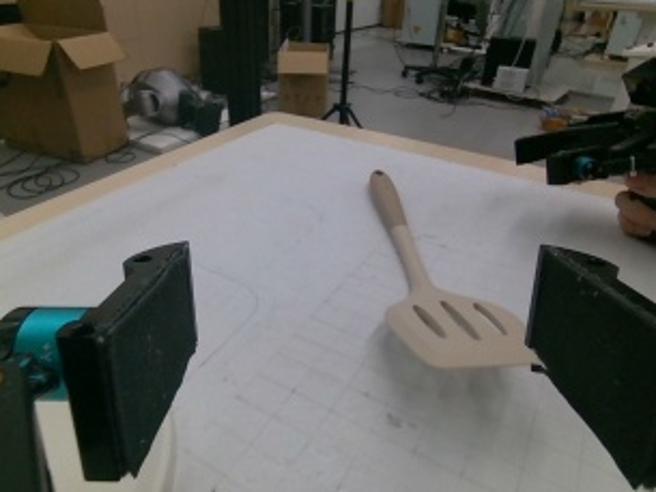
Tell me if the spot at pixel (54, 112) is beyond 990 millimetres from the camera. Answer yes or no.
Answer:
yes
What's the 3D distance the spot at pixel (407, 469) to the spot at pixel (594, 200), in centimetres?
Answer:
The distance is about 39.2 centimetres.
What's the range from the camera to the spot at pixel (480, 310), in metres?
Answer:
Somewhere near 0.288 metres.
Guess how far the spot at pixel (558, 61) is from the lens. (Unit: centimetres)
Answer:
Roughly 431.3 centimetres from the viewpoint.
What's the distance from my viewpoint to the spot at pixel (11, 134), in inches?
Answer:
Close to 86.2 inches.
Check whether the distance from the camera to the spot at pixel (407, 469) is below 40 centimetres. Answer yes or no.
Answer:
yes
